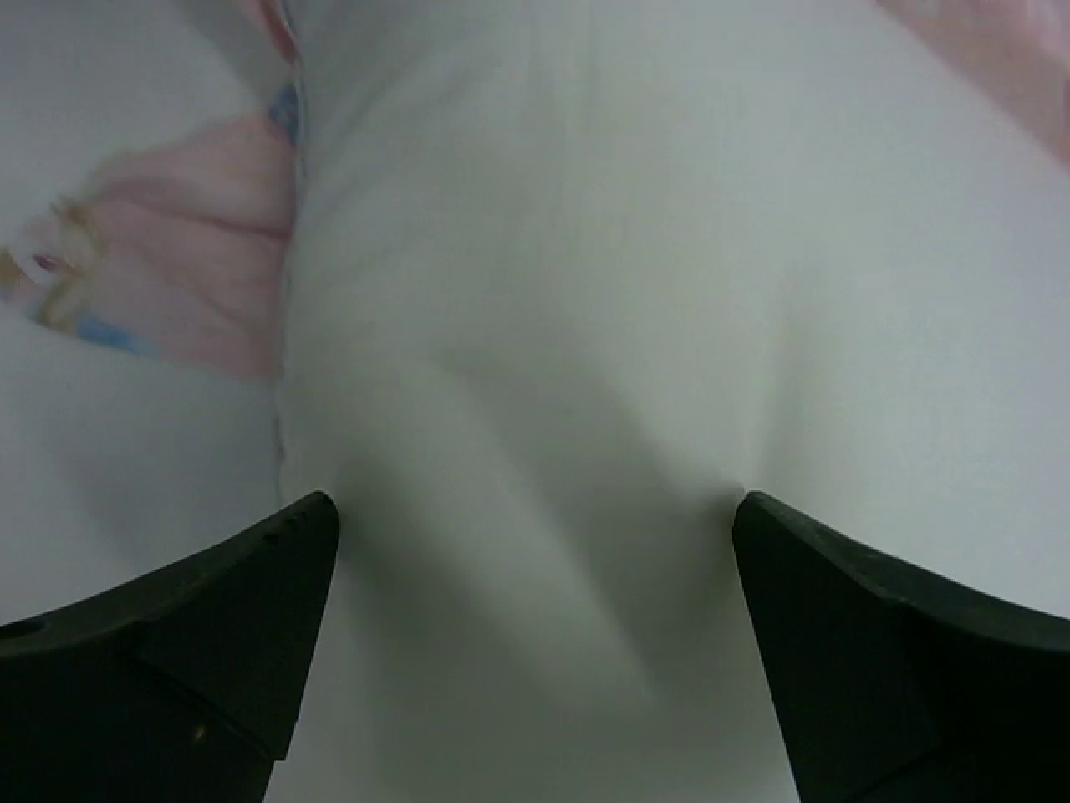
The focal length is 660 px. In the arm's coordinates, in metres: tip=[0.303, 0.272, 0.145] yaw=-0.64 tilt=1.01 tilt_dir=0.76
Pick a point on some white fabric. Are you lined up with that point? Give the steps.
White fabric: at (637, 258)
Where the gripper would land, going straight down: (533, 509)
Gap right in the picture ≈ 0.024 m
Gap up in the picture ≈ 0.059 m
Picture right, in the arm's axes = (cos(yaw), sin(yaw)) = (cos(-0.64), sin(-0.64)) = (0.802, -0.597)
Picture up, in the arm's axes = (-sin(yaw), cos(yaw)) = (0.597, 0.802)
Move = gap right × picture right + gap up × picture up = 0.024 × (0.802, -0.597) + 0.059 × (0.597, 0.802) = (0.054, 0.033) m
Target = tip + move = (0.303, 0.272) + (0.054, 0.033) = (0.357, 0.305) m
Length of the move = √(0.054² + 0.033²) = 0.063 m
Lined up (within 0.02 m)? 0.063 ≥ 0.02, so no
